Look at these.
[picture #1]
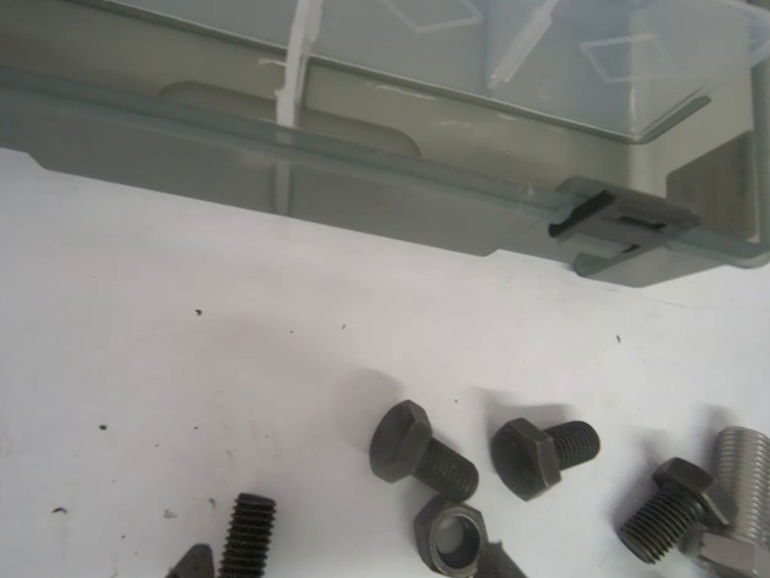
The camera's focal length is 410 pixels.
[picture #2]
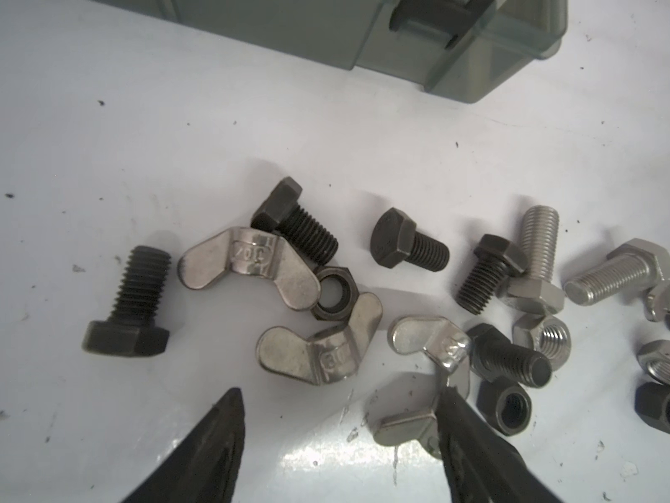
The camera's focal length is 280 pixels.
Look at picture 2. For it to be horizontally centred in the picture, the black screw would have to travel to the right.
